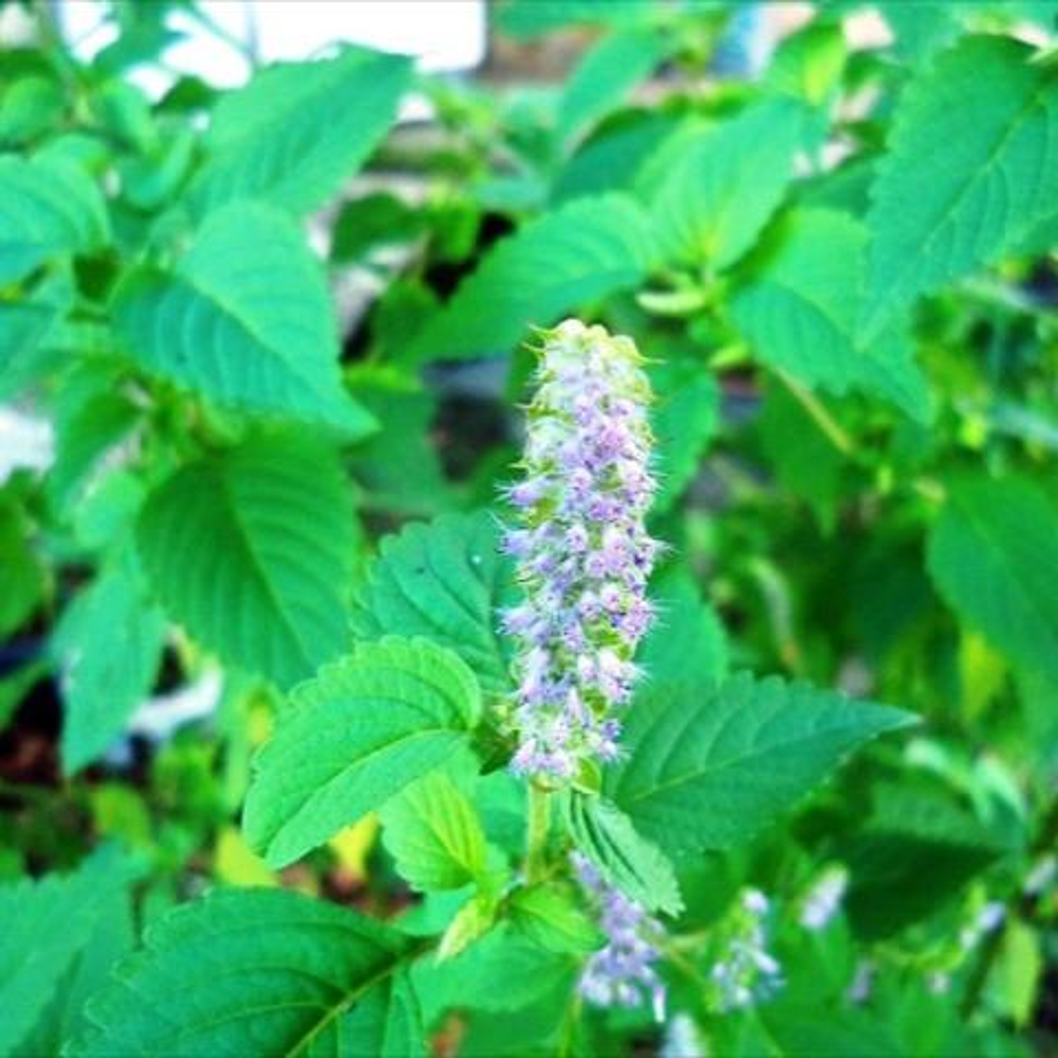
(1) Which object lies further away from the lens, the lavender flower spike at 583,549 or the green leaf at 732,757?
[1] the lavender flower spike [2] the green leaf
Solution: 2
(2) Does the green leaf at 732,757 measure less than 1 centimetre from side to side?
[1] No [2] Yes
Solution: 1
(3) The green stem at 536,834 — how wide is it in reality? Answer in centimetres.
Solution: 0.3 centimetres.
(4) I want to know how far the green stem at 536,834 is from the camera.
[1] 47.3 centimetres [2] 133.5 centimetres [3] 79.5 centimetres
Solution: 1
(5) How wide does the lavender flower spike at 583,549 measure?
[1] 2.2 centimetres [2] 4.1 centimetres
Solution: 1
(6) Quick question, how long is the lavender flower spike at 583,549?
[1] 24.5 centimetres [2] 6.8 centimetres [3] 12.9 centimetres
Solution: 2
